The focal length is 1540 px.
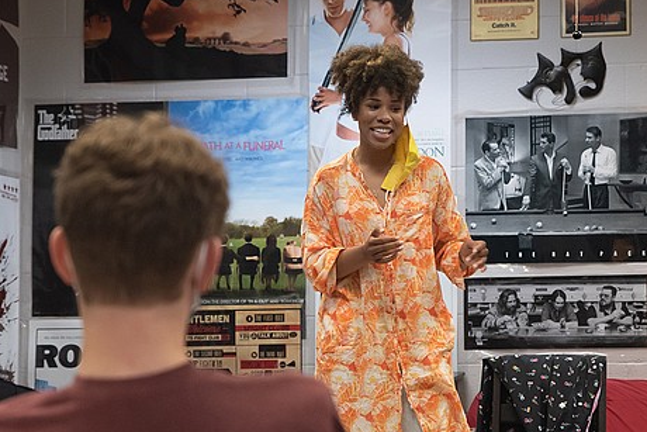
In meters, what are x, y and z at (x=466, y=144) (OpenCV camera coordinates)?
(0.68, -0.34, 7.36)

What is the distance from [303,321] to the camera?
296 inches

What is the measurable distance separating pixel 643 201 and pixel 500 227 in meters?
0.68

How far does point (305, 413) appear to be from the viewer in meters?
1.65

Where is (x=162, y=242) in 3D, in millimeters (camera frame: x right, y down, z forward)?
(-170, 28, 1639)

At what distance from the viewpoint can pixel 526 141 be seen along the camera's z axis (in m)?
7.27

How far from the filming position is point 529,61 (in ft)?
24.1

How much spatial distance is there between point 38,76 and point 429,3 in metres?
2.05

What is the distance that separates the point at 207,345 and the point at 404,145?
3281 mm

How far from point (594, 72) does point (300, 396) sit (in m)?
5.80

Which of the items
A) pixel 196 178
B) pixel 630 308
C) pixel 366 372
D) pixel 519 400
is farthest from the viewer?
pixel 630 308

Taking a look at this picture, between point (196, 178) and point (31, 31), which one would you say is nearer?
point (196, 178)

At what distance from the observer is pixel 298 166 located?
756cm

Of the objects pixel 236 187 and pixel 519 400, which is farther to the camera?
pixel 236 187

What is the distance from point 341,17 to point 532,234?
143 centimetres

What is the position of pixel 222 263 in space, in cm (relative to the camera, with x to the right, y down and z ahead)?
(-49, 23, 750)

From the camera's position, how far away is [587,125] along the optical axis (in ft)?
23.6

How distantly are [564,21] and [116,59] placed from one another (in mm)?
2270

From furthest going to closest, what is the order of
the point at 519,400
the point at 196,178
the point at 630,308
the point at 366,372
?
the point at 630,308 > the point at 519,400 > the point at 366,372 > the point at 196,178

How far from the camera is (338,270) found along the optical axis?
444cm

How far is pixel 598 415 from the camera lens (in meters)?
5.92

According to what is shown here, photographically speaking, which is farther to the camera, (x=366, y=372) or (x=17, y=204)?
(x=17, y=204)

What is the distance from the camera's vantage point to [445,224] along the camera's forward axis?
15.2 ft
